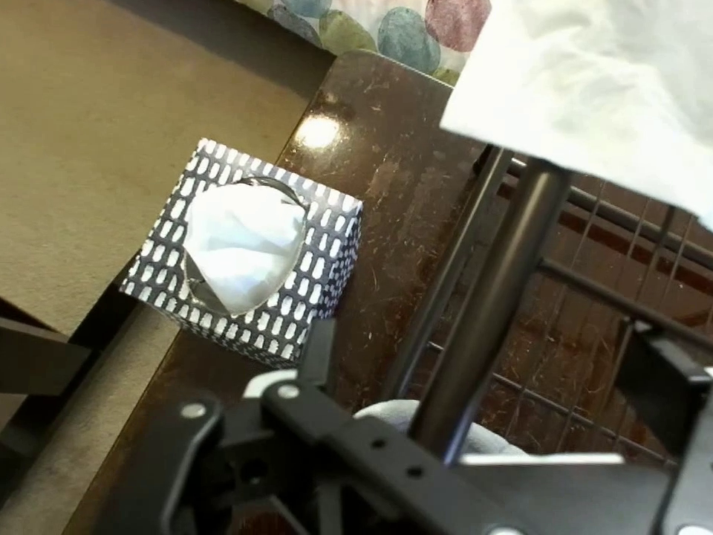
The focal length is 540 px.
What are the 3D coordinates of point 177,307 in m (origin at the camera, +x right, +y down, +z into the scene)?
(-0.106, 0.024, 0.328)

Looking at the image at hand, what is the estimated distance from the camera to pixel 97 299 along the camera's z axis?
1.23 metres

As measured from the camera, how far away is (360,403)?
0.44m

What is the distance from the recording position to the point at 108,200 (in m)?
1.29

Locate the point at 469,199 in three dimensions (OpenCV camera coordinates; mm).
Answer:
(99, -60, 477)

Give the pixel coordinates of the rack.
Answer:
(492, 296)

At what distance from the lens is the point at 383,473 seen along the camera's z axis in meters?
0.08

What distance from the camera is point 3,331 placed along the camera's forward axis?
0.80 m

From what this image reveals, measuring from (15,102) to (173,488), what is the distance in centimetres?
154.6

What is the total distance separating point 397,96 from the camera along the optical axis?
517 millimetres

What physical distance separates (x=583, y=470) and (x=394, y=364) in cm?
35.9

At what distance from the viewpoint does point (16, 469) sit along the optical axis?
3.490 ft

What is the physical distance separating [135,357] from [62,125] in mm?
591

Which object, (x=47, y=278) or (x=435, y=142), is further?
(x=47, y=278)

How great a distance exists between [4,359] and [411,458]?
3.006 feet

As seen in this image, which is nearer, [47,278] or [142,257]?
[142,257]

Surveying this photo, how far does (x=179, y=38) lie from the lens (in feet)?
4.59

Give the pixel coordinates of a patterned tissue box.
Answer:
(330, 261)

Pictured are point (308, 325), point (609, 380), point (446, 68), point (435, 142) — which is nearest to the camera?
point (308, 325)
